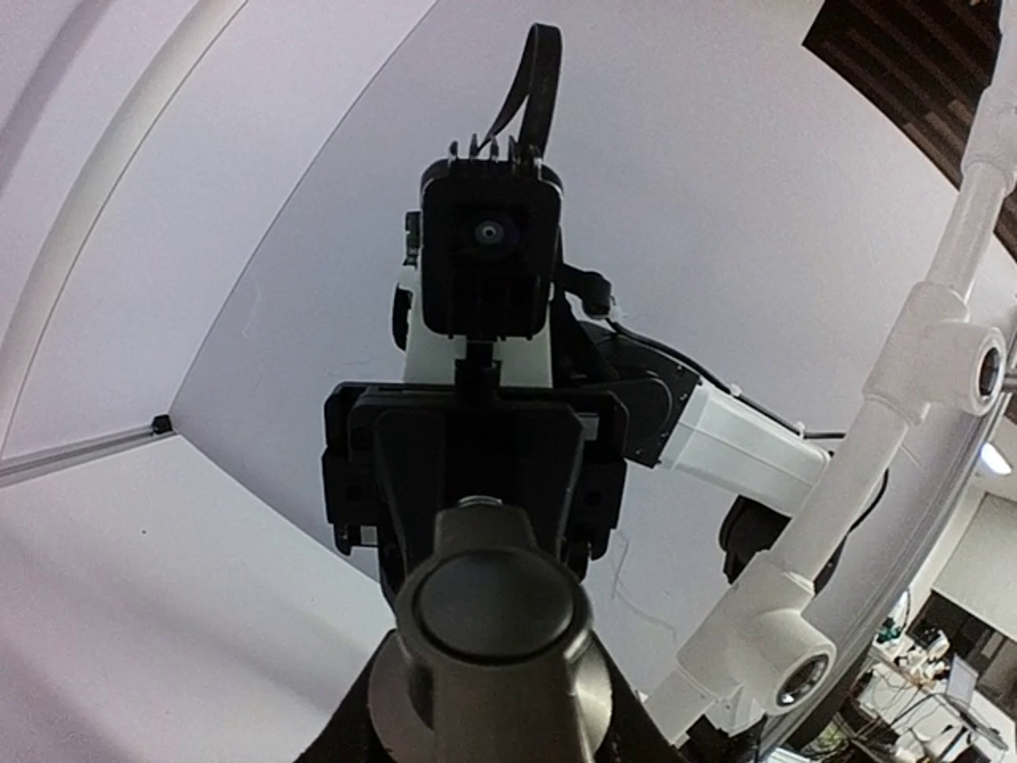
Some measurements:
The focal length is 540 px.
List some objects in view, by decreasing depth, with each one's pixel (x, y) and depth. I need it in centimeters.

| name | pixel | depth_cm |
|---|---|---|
| white pipe | [124, 135] | 22.8 |
| white pipe | [680, 697] | 19.2 |
| white pipe | [877, 431] | 19.1 |

